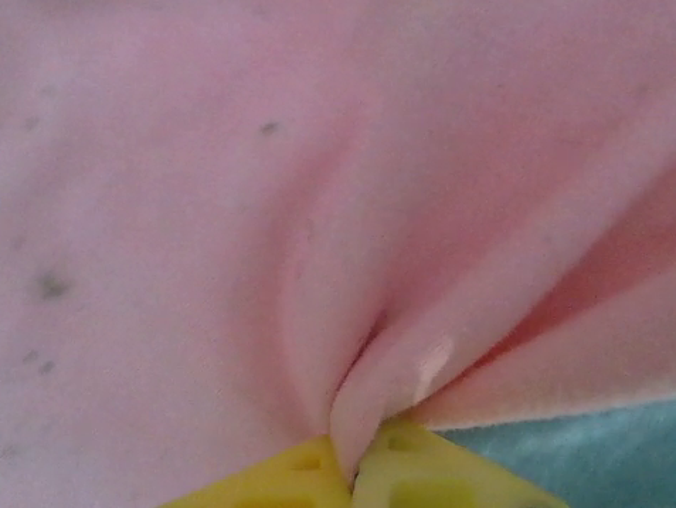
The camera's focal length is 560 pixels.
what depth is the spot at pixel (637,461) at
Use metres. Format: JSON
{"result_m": 0.101}
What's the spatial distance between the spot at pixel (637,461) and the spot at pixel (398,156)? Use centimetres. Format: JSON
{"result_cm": 7.0}
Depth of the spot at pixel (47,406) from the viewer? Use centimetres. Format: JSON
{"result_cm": 12.0}
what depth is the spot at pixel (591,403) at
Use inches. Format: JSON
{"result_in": 3.8}
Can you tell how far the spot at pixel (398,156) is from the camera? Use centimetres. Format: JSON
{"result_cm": 9.5}
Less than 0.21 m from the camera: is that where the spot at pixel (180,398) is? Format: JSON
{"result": true}
